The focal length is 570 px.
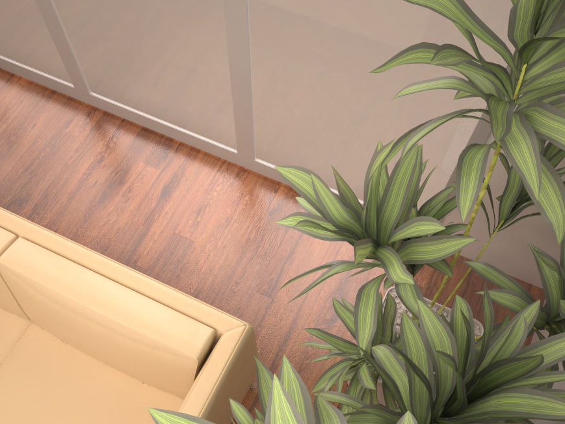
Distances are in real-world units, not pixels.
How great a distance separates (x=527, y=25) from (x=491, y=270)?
0.71 m

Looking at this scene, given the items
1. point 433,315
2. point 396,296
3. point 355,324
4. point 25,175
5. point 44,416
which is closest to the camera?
point 433,315

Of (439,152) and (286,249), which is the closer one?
(439,152)

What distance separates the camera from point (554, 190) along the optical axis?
1278 millimetres

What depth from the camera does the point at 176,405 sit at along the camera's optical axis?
2.12 metres

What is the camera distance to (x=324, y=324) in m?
2.70

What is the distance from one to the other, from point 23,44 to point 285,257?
1811 millimetres

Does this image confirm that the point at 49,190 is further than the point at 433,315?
Yes

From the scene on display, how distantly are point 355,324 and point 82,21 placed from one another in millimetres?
2046

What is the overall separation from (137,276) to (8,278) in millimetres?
465

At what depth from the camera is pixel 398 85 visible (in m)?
2.16

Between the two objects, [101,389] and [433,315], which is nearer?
[433,315]

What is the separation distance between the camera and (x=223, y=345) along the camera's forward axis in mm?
1830

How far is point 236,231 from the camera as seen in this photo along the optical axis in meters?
2.94

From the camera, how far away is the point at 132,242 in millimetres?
2899

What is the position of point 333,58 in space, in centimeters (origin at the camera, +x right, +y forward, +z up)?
(19, 219, 56)

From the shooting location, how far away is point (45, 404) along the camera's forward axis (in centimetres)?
208

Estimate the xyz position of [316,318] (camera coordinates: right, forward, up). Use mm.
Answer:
(165, 2714, -507)

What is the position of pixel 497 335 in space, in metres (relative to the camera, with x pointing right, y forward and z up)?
(0.48, 1.29, -0.28)

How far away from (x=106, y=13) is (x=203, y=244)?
114 cm

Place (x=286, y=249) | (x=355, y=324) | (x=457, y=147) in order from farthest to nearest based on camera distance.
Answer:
(x=286, y=249) → (x=457, y=147) → (x=355, y=324)

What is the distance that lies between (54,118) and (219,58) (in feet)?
4.28

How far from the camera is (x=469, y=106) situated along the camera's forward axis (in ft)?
6.87
